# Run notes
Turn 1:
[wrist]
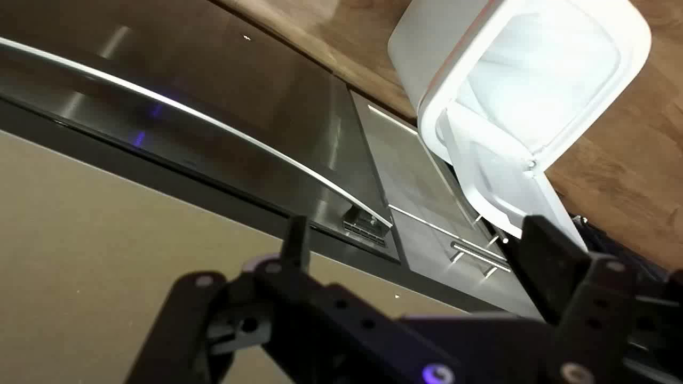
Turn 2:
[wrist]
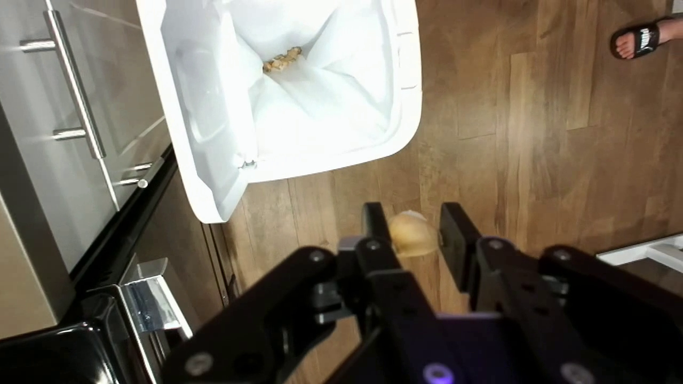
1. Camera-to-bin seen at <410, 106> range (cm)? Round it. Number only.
66
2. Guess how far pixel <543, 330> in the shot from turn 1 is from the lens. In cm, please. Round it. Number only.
9
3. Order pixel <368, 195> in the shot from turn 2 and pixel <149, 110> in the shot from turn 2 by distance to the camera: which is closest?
pixel <149, 110> in the shot from turn 2
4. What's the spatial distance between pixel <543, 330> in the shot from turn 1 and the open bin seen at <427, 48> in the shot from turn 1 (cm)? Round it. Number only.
85
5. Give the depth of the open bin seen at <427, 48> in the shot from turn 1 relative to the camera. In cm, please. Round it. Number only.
86
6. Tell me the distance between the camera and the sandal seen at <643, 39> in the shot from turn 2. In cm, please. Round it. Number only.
135
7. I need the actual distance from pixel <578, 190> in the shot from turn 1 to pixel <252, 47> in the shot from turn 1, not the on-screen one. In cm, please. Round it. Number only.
141
